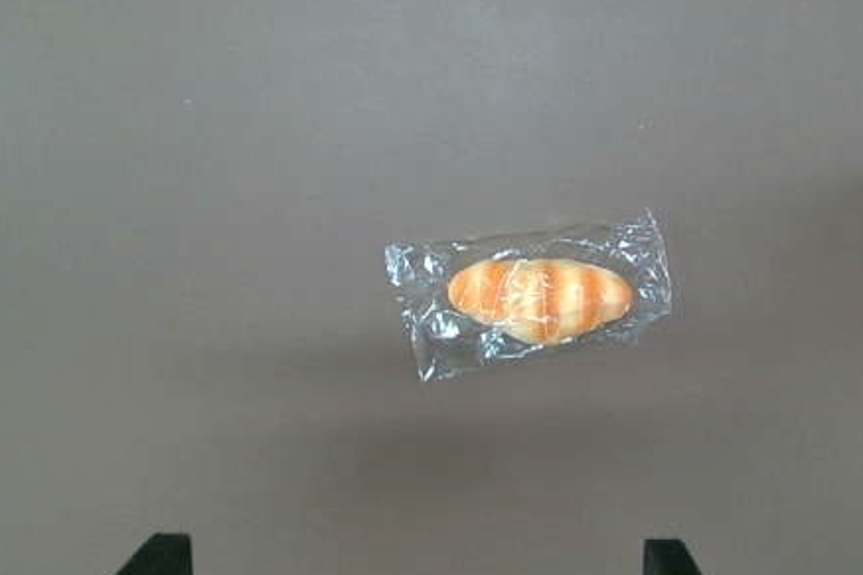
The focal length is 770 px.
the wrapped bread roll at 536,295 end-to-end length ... 132 mm
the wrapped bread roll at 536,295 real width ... 63 mm
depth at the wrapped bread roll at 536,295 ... 556 mm
